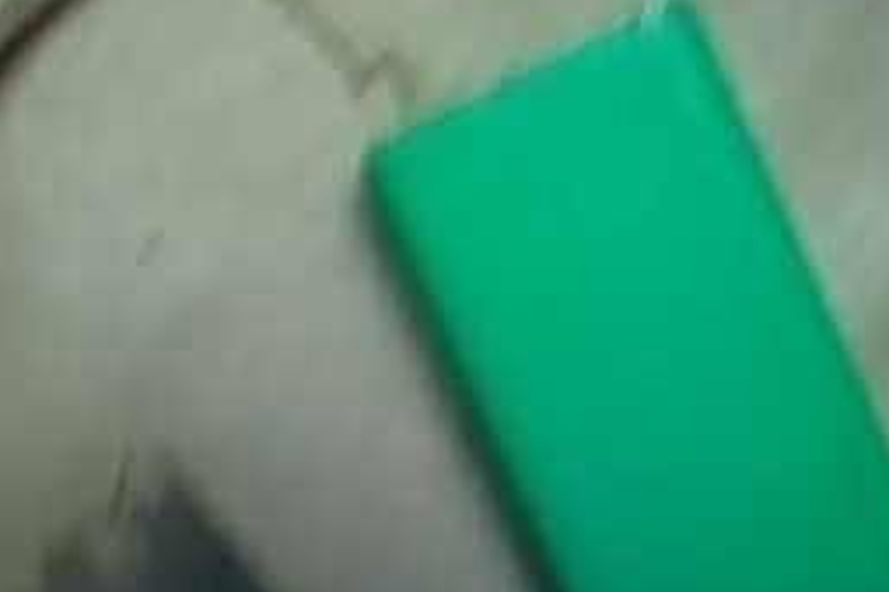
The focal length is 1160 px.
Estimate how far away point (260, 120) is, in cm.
10.4
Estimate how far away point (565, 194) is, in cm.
9.2
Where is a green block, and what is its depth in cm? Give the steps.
Pixel: (593, 236)
Endpoints: (505, 487), (839, 334)
Apparent span = √((839 − 505)² + (487 − 334)²) = 367 px
True span ≈ 3.0 cm
Depth = focal length × true span / apparent span = 1160 × 3.0 / 367 = 9.5 cm
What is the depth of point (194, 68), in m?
0.103
